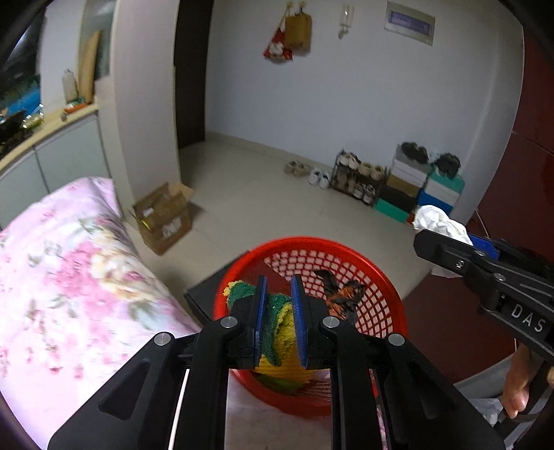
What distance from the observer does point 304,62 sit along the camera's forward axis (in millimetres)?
1329

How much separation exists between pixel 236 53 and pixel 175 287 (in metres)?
2.02

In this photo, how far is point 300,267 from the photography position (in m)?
0.28

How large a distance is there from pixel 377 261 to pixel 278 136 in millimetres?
1419

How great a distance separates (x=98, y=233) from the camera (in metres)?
0.20

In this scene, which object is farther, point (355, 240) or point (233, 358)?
point (355, 240)

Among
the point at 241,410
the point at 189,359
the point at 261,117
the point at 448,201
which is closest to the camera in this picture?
the point at 189,359

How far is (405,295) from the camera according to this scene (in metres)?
1.00

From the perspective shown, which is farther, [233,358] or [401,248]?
[401,248]

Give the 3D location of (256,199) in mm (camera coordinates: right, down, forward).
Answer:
(-139, -204, 1441)

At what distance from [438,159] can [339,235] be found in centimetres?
94.6

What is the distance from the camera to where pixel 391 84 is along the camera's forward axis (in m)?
1.14

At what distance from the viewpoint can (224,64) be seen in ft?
5.21

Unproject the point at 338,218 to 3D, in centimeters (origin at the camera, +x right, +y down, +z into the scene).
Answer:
(41.9, -7.4, 140.3)

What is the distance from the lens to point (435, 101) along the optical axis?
3.384ft

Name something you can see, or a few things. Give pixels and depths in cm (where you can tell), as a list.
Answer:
- red mesh basket (388,287)
- tissue wad (438,221): 11.6 cm
- shoe rack (360,176): 150.4 cm
- open cardboard box (164,217): 93.1 cm
- pink floral cover (69,277)

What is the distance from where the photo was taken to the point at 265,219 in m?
1.30

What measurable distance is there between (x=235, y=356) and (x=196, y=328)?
0.14m
